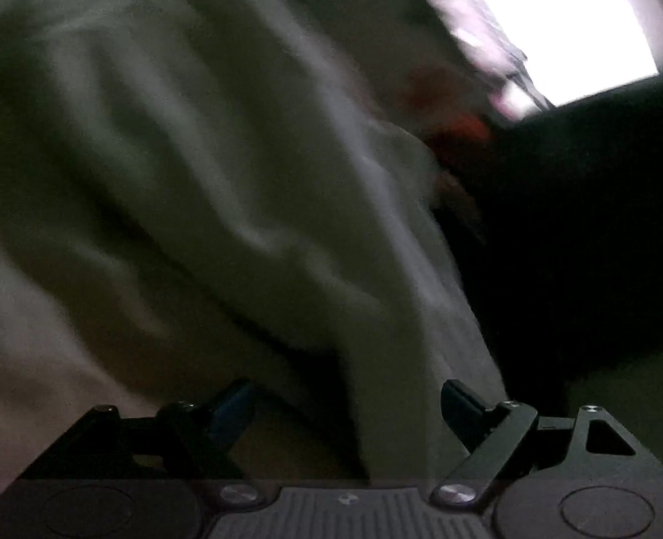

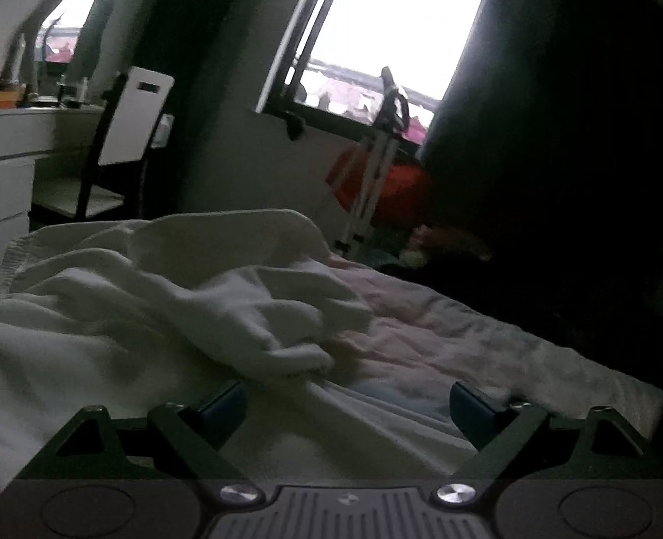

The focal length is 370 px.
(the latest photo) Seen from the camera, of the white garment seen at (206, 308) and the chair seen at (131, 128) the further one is the chair.
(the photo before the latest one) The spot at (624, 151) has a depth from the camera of 1.16 metres.
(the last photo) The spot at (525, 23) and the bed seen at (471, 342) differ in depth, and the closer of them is the bed seen at (471, 342).
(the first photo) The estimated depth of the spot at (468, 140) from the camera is 1.23 metres.
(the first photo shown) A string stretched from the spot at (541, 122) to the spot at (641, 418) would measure 1.45 metres.
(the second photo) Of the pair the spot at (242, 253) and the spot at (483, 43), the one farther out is the spot at (483, 43).
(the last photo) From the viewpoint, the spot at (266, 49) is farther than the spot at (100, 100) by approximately 0.32 metres.
